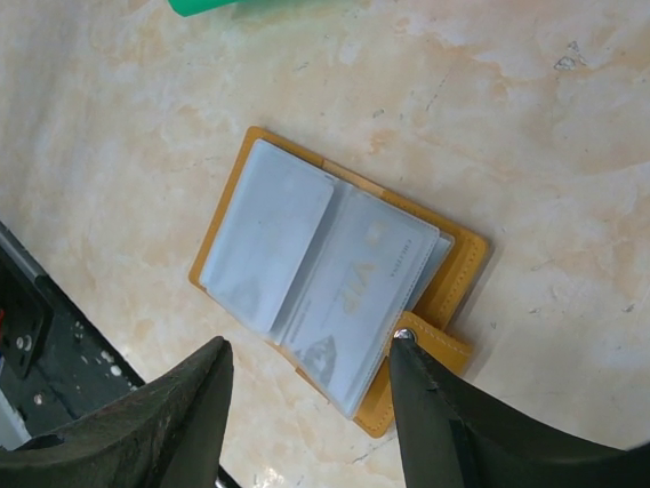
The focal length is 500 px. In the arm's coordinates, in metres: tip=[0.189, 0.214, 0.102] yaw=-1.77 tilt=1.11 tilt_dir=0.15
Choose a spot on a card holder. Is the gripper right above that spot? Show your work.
Card holder: at (427, 319)
Spot straight below the gripper: (431, 345)
Error right in the image ≈ 0.003 m
Error up in the image ≈ 0.012 m
Image right, in the arm's axes = (cos(yaw), sin(yaw)) = (cos(-1.77), sin(-1.77)) = (-0.198, -0.980)
Image up, in the arm's axes = (-sin(yaw), cos(yaw)) = (0.980, -0.198)
Move = error right * image right + error up * image up = 0.003 * (-0.198, -0.980) + 0.012 * (0.980, -0.198) = (0.011, -0.005) m
New position = tip + move = (0.189, 0.214) + (0.011, -0.005) = (0.200, 0.209) m
Length of the move = sqrt(0.011^2 + (-0.005)^2) = 0.012 m
Lined up (within 0.02 m)? 0.012 < 0.02, so yes
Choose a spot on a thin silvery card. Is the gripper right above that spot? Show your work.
Thin silvery card: at (377, 248)
Spot straight below the gripper: (431, 345)
Error right in the image ≈ -0.017 m
Error up in the image ≈ 0.044 m
Image right, in the arm's axes = (cos(yaw), sin(yaw)) = (cos(-1.77), sin(-1.77)) = (-0.198, -0.980)
Image up, in the arm's axes = (-sin(yaw), cos(yaw)) = (0.980, -0.198)
Move = error right * image right + error up * image up = -0.017 * (-0.198, -0.980) + 0.044 * (0.980, -0.198) = (0.046, 0.008) m
New position = tip + move = (0.189, 0.214) + (0.046, 0.008) = (0.235, 0.222) m
Length of the move = sqrt(0.046^2 + 0.008^2) = 0.047 m
Lined up (within 0.02 m)? 0.047 >= 0.02, so no
